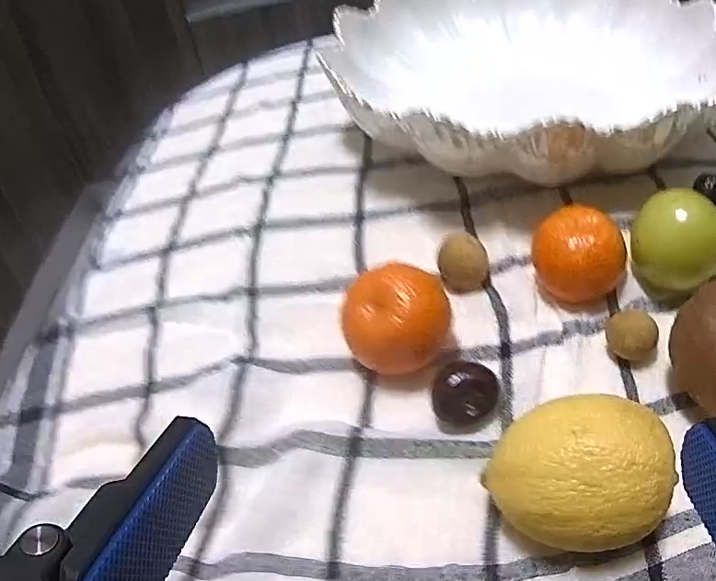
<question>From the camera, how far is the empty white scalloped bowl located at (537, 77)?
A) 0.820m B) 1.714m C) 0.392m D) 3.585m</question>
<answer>C) 0.392m</answer>
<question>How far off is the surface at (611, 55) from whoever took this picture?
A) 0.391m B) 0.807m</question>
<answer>A) 0.391m</answer>
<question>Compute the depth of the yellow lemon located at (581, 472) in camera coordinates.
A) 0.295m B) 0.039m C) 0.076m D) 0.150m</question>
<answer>D) 0.150m</answer>
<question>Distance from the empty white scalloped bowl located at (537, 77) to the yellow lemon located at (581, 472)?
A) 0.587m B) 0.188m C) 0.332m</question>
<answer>C) 0.332m</answer>
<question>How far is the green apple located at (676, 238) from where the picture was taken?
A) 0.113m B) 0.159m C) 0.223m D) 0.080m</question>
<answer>C) 0.223m</answer>
